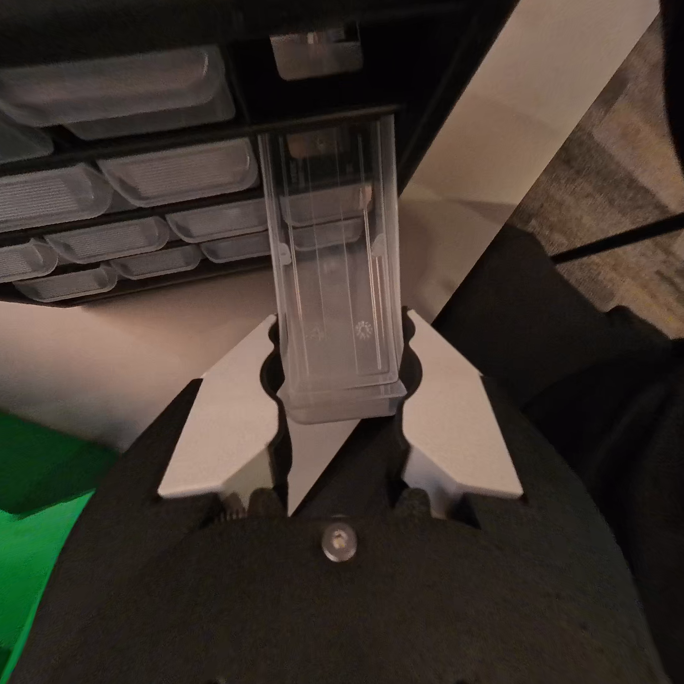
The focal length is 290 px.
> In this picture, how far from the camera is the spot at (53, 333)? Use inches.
9.6 inches
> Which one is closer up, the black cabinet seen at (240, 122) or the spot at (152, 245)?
the black cabinet seen at (240, 122)
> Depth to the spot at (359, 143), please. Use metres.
0.127 metres
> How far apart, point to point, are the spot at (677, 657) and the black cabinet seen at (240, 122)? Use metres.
0.306 metres
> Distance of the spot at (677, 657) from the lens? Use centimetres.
13.8 centimetres
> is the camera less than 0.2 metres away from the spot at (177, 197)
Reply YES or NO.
YES
